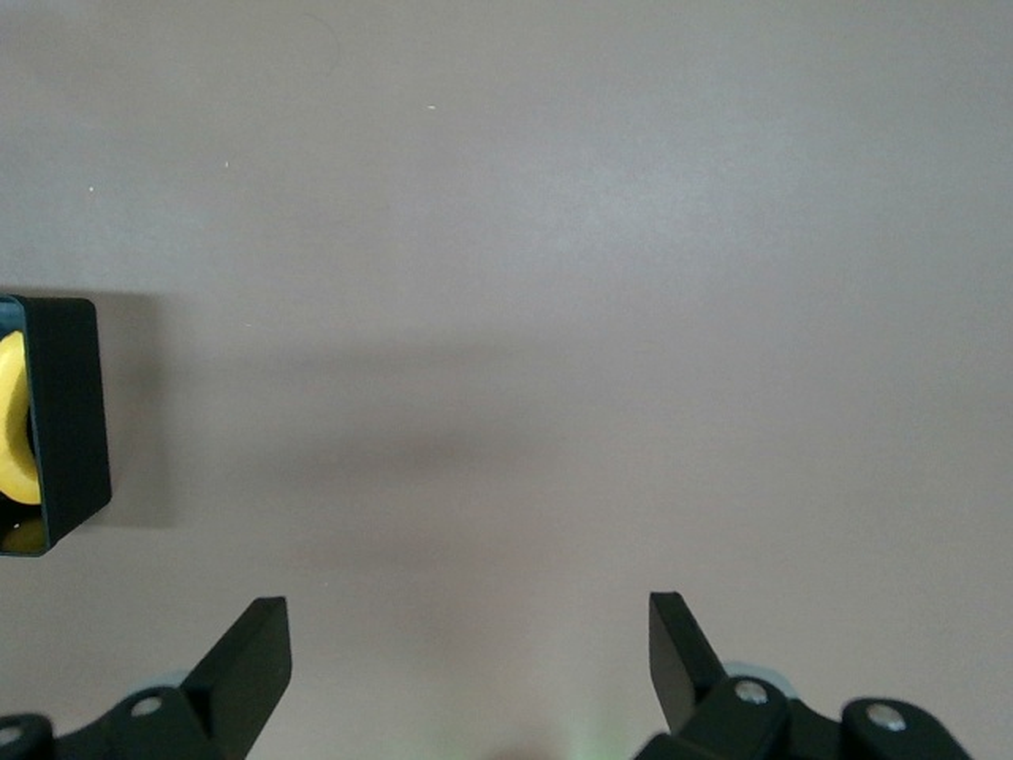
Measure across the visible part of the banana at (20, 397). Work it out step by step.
Physical span: about 16.6 cm
Edge pixels: (20, 330), (20, 502)
Span in pixels = 502 - 330 = 172 px
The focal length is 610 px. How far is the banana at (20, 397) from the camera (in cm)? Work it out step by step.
Depth = focal length * physical span / span in pixels = 610 * 16.6 / 172 = 58.9 cm
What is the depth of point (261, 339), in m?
0.622
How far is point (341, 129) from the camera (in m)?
0.582
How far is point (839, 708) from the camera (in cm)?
67.0
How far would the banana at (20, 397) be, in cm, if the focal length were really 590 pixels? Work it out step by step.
Depth = focal length * physical span / span in pixels = 590 * 16.6 / 172 = 56.9 cm
